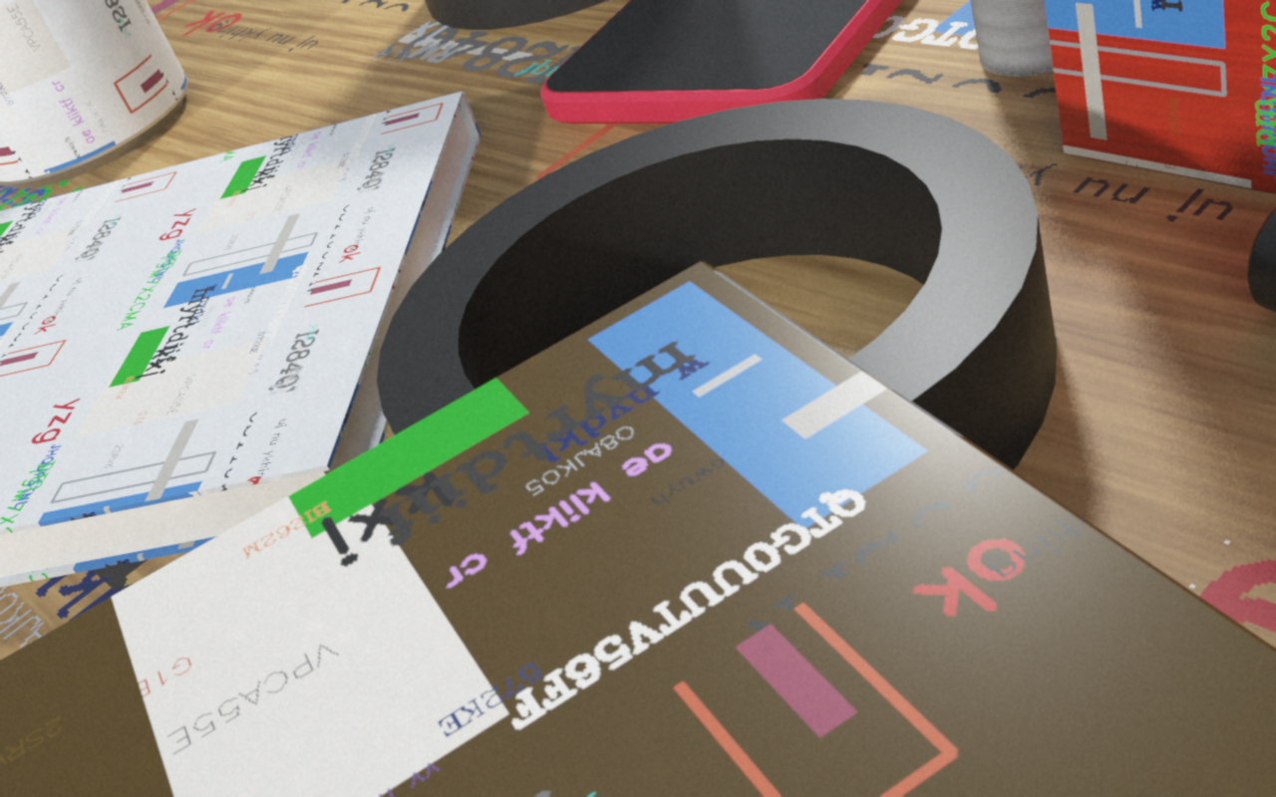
Distance of the surface at (x=130, y=578) from the lens, in metres? Answer in a sentence.
The surface at (x=130, y=578) has a depth from the camera of 0.234 m.
Depth order question: does the surface at (x=50, y=287) come after the surface at (x=758, y=162) going away from the camera? Write 1 for yes and 0 for no.
1
Depth estimate for the surface at (x=429, y=753), please. Use metres. Answer in a sentence.
The surface at (x=429, y=753) has a depth from the camera of 0.103 m.
Determine whether the surface at (x=733, y=105) is positioned at a distance of less than 0.5 m from the camera. Write 1 for yes and 0 for no.
1
